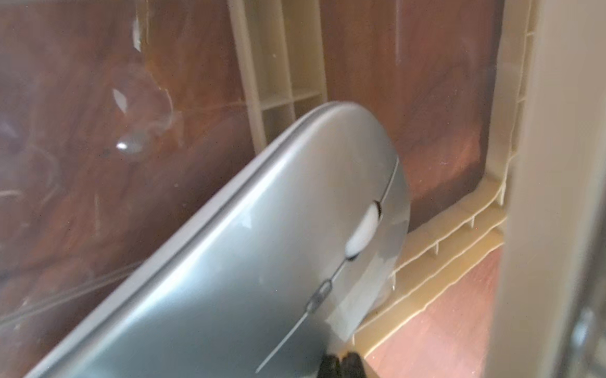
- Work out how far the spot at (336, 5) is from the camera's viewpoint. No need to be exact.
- 4 in
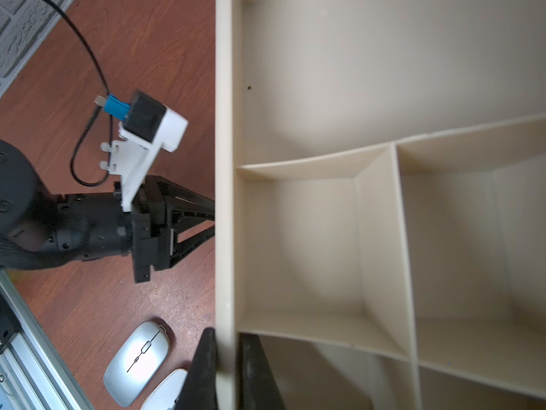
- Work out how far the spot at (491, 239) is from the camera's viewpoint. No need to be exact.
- 5 in
